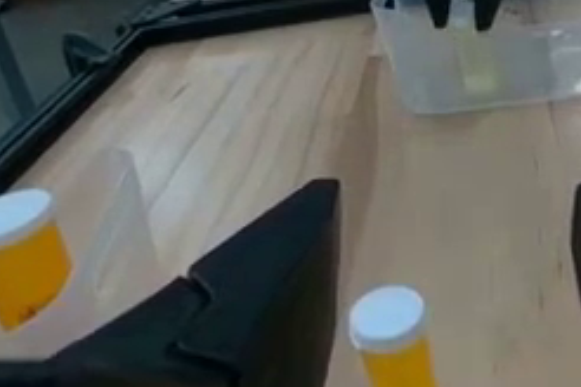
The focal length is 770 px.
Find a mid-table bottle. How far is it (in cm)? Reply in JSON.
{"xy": [395, 366], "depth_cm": 26.2}
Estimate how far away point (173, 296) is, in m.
0.071
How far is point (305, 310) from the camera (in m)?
0.081
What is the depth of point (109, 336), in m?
0.063
